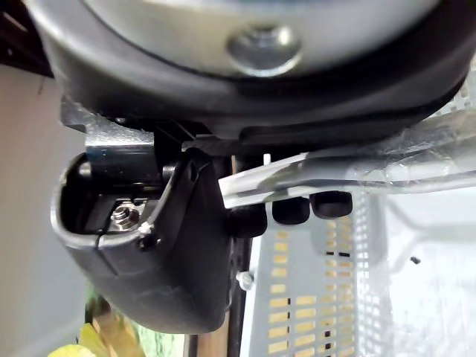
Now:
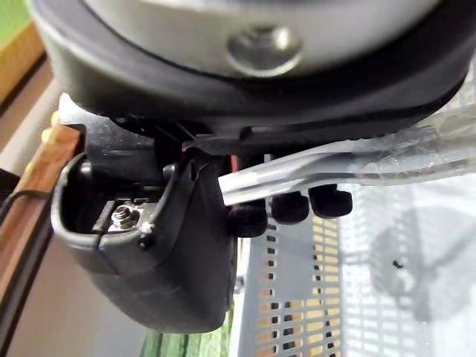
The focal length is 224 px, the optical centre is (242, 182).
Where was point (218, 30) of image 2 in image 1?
moved
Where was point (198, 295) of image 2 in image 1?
on the gripper
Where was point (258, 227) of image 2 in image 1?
on the gripper
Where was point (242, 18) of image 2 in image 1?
moved
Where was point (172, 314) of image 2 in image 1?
on the gripper
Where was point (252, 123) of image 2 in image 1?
on the gripper
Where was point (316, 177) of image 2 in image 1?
moved
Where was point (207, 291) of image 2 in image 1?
on the gripper
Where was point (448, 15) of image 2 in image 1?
on the gripper
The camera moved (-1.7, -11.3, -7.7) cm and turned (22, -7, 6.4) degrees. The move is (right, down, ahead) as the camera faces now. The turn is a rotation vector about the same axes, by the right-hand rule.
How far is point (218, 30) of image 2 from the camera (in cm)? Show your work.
Match in image 1: it moved, so can't triangulate
Estimated depth ≈ 4.2 cm
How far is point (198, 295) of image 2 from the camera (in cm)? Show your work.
Match in image 1: it moves with the camera, so can't triangulate
Estimated depth ≈ 7.2 cm
